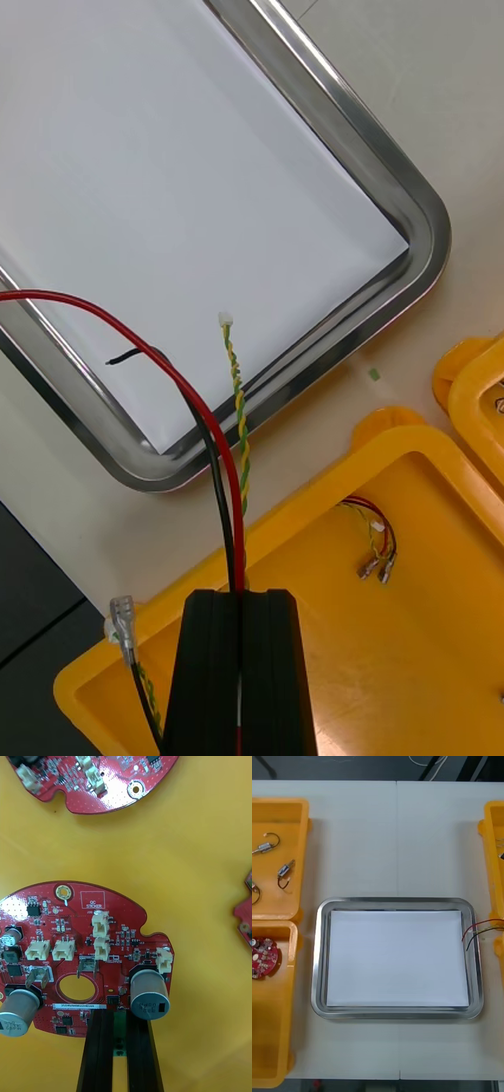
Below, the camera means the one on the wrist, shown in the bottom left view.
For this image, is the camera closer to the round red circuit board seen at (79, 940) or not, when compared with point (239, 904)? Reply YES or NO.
YES
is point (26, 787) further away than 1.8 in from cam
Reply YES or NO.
YES
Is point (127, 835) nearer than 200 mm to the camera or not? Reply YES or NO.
YES
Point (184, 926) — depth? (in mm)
140
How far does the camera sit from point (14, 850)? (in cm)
12.1
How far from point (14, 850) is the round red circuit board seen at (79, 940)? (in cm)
7.1
